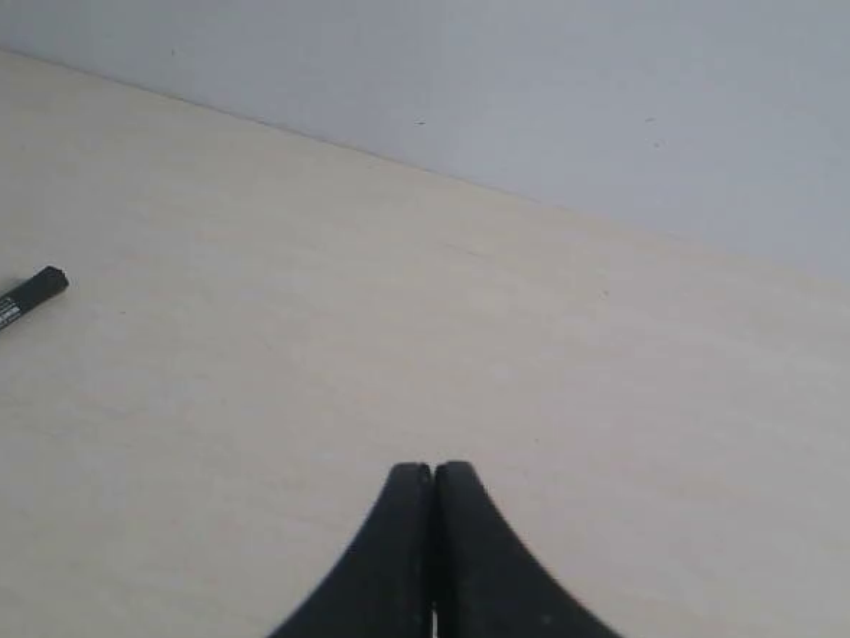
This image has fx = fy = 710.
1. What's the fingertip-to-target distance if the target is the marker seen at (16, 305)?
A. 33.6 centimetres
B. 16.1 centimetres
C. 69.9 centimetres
A
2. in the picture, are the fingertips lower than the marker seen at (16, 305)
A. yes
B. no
A
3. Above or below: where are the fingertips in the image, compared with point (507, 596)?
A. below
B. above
B
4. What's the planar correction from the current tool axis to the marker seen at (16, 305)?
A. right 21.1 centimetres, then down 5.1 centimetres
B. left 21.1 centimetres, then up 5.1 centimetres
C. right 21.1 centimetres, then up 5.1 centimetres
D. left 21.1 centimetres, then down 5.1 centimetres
D
